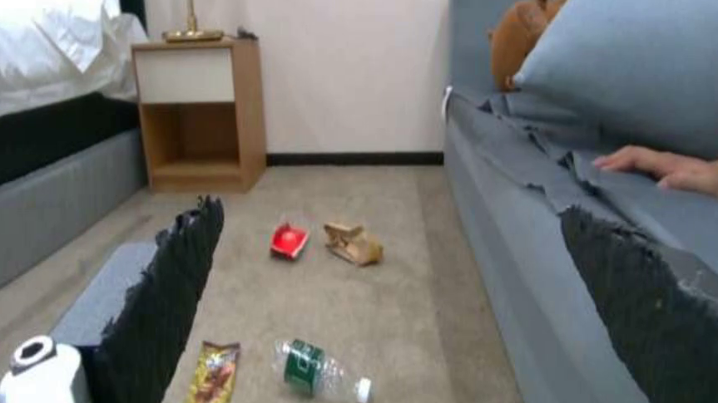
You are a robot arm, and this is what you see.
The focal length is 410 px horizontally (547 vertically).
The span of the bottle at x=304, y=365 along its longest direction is 17.7 centimetres.
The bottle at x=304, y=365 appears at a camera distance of 69.3 centimetres.
